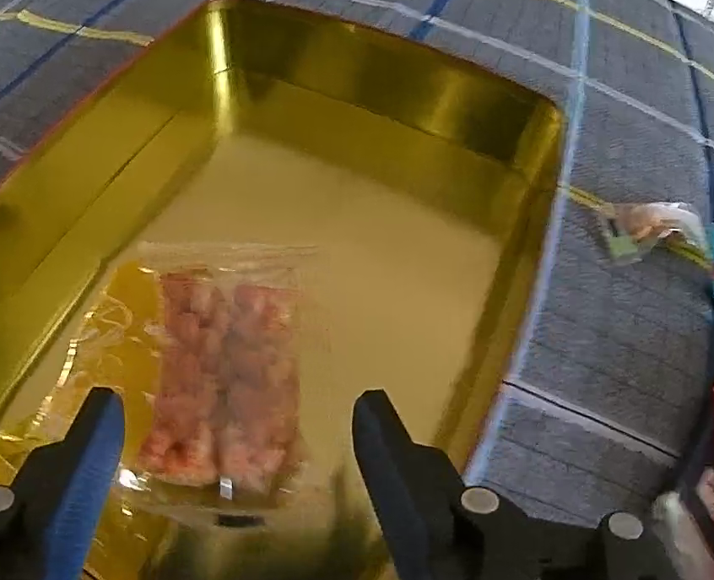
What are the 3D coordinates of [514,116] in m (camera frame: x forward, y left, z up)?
(0.211, -0.071, 0.073)

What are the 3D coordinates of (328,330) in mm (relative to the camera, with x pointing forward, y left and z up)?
(190, 10, -15)

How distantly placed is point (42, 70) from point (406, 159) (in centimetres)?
22.5

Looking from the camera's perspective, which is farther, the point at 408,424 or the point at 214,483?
the point at 408,424

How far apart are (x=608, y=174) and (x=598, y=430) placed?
0.14 m

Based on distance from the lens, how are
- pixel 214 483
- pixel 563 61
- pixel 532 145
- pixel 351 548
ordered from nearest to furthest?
pixel 214 483
pixel 351 548
pixel 532 145
pixel 563 61

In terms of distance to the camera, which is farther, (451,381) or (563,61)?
(563,61)

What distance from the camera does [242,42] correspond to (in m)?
0.23

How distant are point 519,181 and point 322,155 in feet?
0.31

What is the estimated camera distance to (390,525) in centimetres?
9.0

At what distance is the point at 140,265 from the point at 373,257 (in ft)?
0.30

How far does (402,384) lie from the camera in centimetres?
18.3

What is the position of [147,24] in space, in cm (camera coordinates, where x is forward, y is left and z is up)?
(28.1, 12.7, 17.2)

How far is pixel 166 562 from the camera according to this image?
0.14 metres

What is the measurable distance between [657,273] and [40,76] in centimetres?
35.7

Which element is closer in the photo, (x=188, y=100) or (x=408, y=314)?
(x=408, y=314)

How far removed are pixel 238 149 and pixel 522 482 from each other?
0.604ft

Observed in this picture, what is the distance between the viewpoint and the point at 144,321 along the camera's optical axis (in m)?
0.17

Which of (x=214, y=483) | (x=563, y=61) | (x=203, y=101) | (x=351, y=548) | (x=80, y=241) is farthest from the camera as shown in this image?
(x=563, y=61)

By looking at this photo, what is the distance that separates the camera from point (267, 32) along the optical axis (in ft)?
0.74

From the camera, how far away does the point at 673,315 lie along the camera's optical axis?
211 millimetres

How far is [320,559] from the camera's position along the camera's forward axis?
0.491 ft

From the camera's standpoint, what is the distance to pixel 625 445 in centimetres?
17.9
